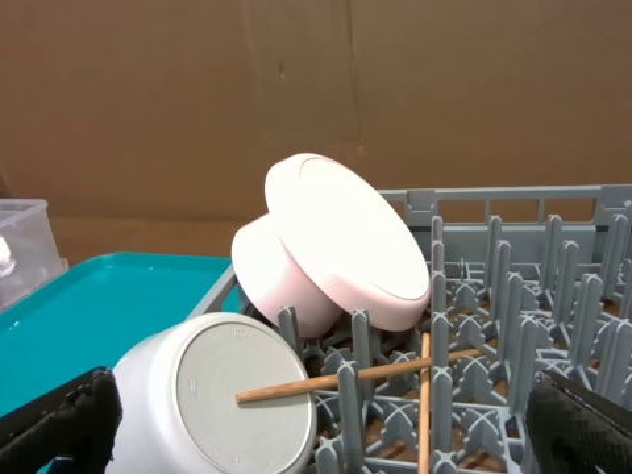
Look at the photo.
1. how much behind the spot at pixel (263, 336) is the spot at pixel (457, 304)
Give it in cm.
15.8
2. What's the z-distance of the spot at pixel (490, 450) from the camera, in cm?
27.1
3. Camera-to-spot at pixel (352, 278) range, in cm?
30.5
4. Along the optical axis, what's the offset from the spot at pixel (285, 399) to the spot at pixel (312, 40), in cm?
32.3
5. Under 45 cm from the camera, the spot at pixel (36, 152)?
No.
